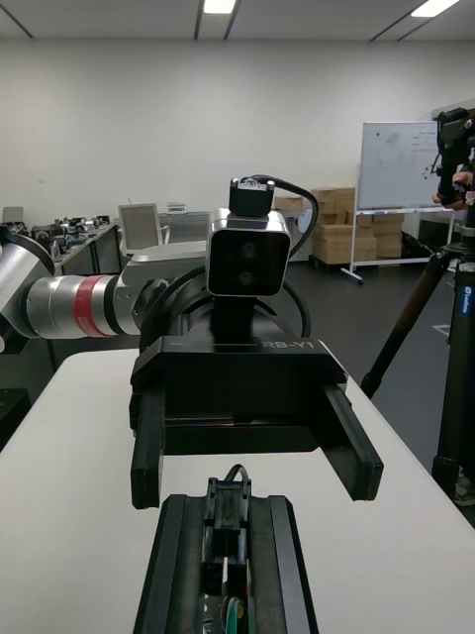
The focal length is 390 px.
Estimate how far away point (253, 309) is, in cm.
25.8
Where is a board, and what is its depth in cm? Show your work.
Location: (393, 165)
Edges: (397, 123), (399, 207)
Size in pixels = √((399 - 397)² + (207 - 123)²) = 84 px
Real size ≈ 84.7 cm
Distance = focal length · real size / size in pixels = 390 · 84.7 / 84 = 393.2 cm
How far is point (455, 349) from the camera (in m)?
0.840
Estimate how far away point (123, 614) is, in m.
0.423
